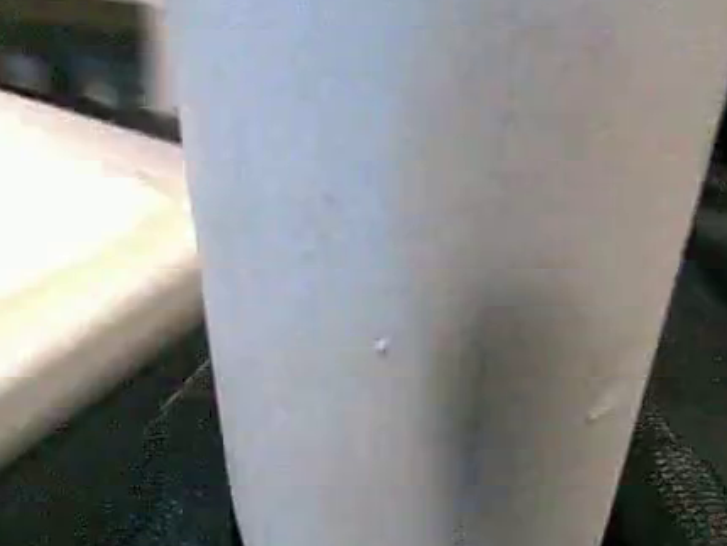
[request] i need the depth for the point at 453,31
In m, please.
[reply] About 0.045 meters
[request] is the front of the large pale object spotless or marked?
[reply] marked, a few small specks
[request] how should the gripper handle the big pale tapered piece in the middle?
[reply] grip gently across its sides, avoid scratching it
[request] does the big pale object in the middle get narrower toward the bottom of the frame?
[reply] yes, it tapers
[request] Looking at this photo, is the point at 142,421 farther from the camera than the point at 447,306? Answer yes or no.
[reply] Yes
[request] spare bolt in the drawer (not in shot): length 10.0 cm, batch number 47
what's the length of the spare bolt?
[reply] 10.0 cm
